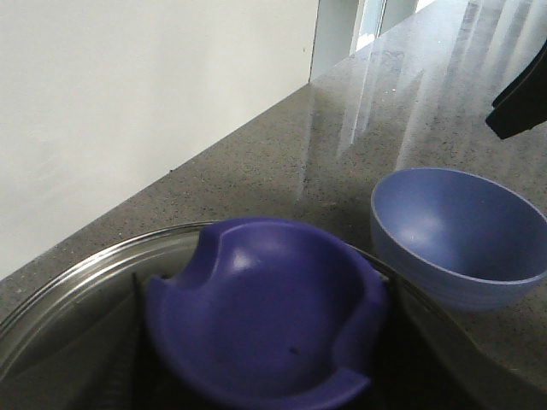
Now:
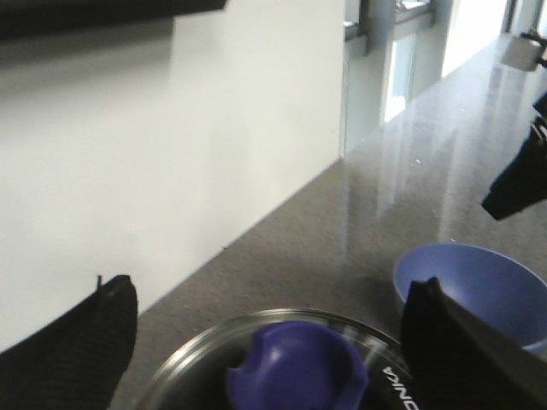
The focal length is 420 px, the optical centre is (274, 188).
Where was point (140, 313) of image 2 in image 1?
[61, 239]
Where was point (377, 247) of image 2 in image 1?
[347, 175]
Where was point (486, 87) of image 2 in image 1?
[463, 21]
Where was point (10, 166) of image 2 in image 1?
out of view
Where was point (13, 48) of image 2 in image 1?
out of view
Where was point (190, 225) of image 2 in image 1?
[126, 138]
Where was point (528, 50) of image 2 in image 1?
out of view
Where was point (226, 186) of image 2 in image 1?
[173, 95]
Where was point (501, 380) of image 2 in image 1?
on the gripper
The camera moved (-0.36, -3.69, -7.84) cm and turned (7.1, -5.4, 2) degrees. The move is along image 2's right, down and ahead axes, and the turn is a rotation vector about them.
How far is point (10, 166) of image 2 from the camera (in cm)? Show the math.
Same point in image 1: out of view, so can't triangulate
Depth by eye ≈ 31.6 cm
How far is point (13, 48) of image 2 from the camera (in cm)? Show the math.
Same point in image 1: out of view, so can't triangulate
Depth by eye ≈ 29.6 cm
